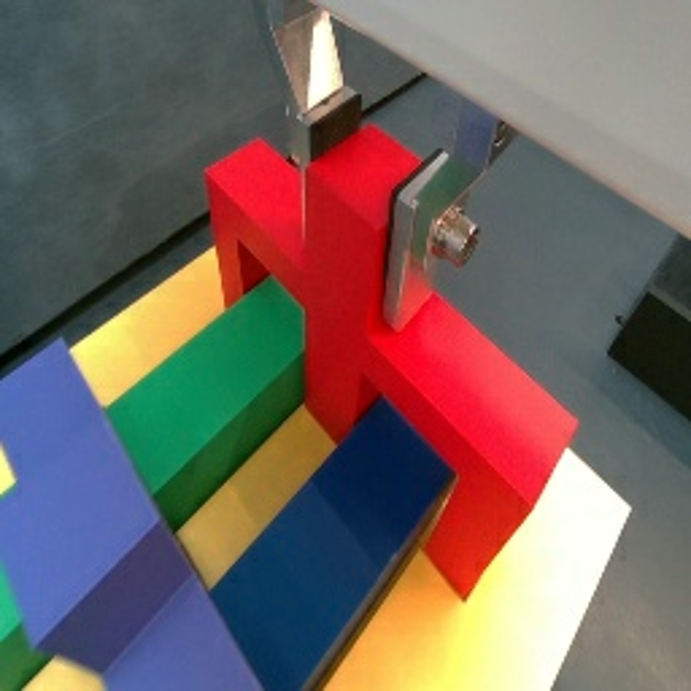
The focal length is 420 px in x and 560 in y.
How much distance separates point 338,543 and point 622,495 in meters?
0.199

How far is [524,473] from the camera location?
0.393ft

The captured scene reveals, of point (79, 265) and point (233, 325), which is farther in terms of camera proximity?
point (79, 265)

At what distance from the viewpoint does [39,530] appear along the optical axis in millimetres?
98

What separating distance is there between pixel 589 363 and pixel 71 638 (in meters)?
0.314

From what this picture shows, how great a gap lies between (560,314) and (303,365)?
0.728 feet

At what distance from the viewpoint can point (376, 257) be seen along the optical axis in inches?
4.73

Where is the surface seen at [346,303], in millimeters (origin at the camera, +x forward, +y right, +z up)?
(141, 3, 11)

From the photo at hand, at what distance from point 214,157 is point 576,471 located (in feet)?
0.984

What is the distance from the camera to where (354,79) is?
41.1cm

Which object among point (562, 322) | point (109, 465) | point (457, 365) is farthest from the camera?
point (562, 322)

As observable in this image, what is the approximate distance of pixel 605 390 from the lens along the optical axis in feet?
0.936

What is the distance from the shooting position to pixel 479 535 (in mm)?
140

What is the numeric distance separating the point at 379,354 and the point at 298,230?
5.2 centimetres

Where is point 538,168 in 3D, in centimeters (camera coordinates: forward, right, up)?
(40.2, 19.3, 12.9)

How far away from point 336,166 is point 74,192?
24.3 centimetres

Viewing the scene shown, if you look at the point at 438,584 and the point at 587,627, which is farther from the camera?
the point at 587,627

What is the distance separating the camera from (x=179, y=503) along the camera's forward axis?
169 mm

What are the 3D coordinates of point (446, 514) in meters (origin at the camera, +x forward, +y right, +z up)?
(0.150, 0.039, -0.044)

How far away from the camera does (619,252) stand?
1.156 ft

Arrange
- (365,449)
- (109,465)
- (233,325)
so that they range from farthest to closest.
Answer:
(233,325)
(365,449)
(109,465)

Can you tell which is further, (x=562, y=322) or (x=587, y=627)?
(x=562, y=322)

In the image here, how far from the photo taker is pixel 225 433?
0.558ft
